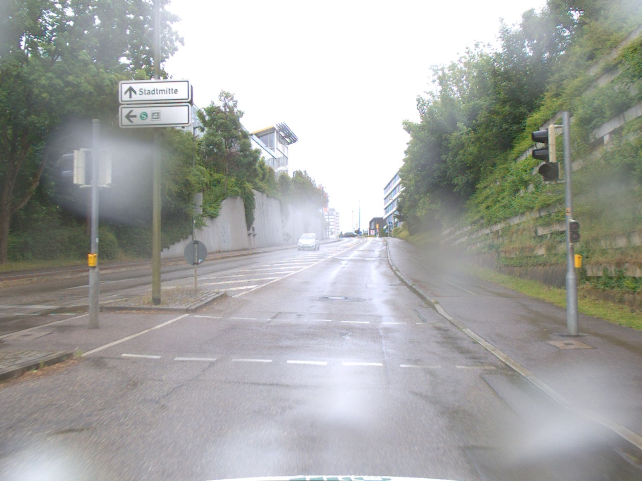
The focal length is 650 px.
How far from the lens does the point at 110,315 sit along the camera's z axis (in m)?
12.5

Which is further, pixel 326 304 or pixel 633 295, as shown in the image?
pixel 326 304

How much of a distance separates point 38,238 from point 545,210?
74.0 ft

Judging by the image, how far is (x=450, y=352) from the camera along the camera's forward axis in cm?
877

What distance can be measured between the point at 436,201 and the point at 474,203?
1200cm

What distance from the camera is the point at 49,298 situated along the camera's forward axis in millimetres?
15877

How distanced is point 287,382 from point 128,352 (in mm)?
2741

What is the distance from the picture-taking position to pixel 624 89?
52.4 ft

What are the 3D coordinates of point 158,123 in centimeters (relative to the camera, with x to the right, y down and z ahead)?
(-338, -232, 1334)

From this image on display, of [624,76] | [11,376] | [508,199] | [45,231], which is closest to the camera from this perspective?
[11,376]

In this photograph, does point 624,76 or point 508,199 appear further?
point 508,199

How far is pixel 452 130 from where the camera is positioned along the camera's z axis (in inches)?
1614

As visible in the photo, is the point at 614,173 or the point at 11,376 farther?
the point at 614,173

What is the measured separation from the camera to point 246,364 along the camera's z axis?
25.7 ft

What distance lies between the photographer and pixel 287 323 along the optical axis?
451 inches

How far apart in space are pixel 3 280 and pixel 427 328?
14.6 metres

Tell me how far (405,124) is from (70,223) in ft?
72.5

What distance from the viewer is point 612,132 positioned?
16.8m

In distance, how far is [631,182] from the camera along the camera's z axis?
14.0 metres

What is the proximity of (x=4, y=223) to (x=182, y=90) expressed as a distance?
16059 mm

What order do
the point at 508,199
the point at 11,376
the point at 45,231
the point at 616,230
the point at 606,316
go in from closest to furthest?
the point at 11,376
the point at 606,316
the point at 616,230
the point at 508,199
the point at 45,231

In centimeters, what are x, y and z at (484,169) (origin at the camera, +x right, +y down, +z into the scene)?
(852, -350, 3383)

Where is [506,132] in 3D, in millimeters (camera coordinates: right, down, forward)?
(8675, -4834, 30491)
